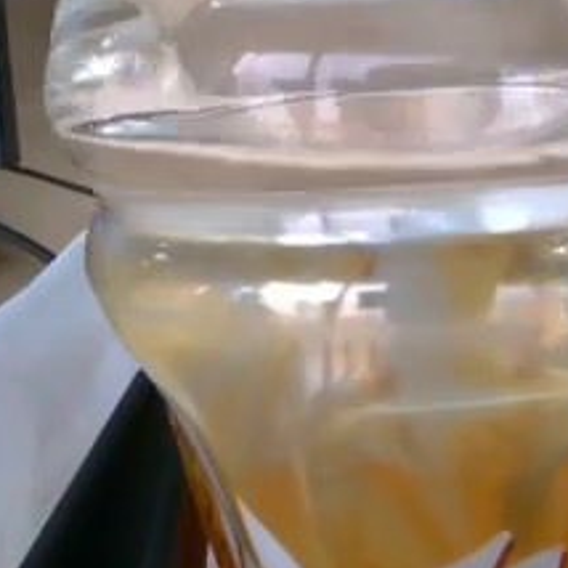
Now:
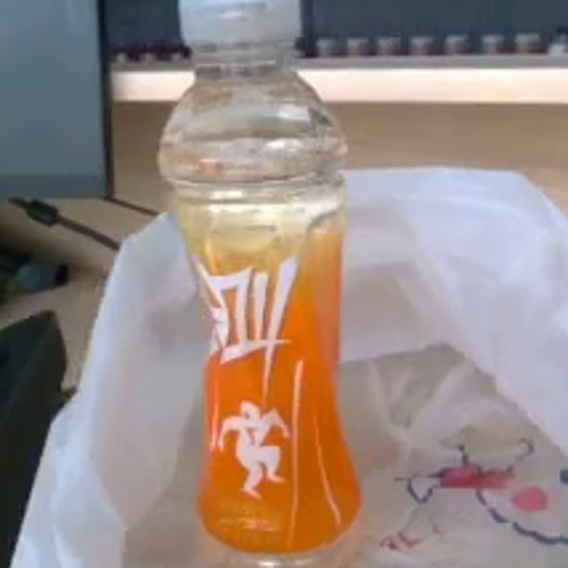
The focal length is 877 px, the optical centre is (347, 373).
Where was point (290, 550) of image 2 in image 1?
out of view
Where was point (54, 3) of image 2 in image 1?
out of view
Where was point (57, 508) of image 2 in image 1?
out of view
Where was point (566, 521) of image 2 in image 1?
out of view
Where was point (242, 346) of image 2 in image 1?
out of view
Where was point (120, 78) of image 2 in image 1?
out of view
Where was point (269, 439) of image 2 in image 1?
out of view
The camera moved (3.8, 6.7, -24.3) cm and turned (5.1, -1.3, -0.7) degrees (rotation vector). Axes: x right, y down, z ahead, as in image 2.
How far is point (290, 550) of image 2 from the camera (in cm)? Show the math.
In image 1: out of view, so can't triangulate
Estimated depth ≈ 35.4 cm
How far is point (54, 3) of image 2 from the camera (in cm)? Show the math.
In image 1: out of view, so can't triangulate
Estimated depth ≈ 57.5 cm
